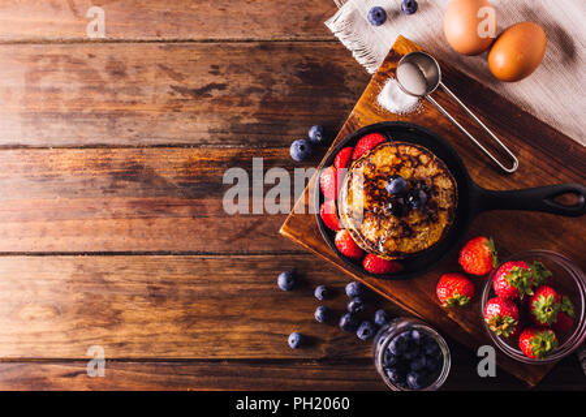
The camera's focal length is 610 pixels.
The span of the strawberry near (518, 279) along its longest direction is 1.8 inches.
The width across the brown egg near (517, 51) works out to 1.6 inches.
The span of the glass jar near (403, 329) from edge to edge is 2.5 inches.
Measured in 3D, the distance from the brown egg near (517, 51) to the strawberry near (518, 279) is 7.3 inches.
